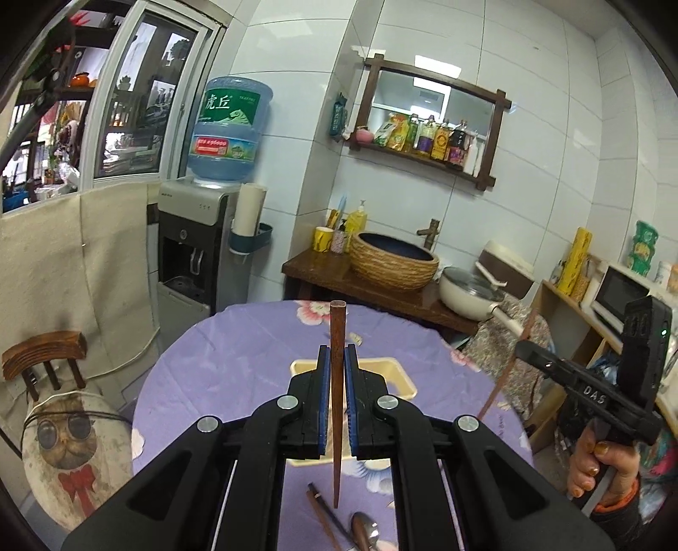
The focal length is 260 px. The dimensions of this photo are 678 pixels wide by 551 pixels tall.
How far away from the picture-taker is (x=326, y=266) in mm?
1076

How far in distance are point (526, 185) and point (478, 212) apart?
13.34 inches

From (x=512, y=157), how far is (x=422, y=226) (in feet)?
2.143

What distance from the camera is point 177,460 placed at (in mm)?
45

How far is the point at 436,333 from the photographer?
0.735 metres

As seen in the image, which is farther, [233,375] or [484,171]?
[484,171]

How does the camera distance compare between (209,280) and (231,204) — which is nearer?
(231,204)

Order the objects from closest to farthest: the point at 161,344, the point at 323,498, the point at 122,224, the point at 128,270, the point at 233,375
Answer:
1. the point at 323,498
2. the point at 233,375
3. the point at 122,224
4. the point at 128,270
5. the point at 161,344

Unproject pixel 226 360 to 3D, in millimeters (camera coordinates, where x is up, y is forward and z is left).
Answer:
(-143, 453, 215)

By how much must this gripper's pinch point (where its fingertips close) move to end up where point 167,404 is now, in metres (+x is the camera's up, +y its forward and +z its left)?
(-0.156, 0.187, 0.274)

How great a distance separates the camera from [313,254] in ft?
3.835

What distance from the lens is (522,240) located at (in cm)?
113.7

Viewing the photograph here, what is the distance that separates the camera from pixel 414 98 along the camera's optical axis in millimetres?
1033

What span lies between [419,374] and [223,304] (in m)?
0.766

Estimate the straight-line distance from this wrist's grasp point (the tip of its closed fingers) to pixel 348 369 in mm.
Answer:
29

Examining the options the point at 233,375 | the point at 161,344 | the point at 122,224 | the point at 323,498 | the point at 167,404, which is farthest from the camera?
the point at 161,344

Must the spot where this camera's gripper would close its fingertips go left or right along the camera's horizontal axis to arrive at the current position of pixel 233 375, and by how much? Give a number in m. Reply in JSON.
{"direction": "left", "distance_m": 0.191}

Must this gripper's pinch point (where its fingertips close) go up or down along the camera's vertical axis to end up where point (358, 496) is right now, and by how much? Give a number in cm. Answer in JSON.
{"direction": "down", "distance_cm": 26.1}

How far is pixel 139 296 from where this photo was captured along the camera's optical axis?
0.834 metres

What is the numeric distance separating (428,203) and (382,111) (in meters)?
0.542

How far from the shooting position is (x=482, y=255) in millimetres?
1108

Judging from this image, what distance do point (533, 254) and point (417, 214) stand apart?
28.02 inches

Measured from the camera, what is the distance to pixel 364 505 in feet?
0.859

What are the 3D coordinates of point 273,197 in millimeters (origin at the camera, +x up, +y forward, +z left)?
(350, 974, 261)

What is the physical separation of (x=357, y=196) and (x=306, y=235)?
356 millimetres

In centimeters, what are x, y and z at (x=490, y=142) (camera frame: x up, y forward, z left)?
(71.0, 98.5, -75.6)
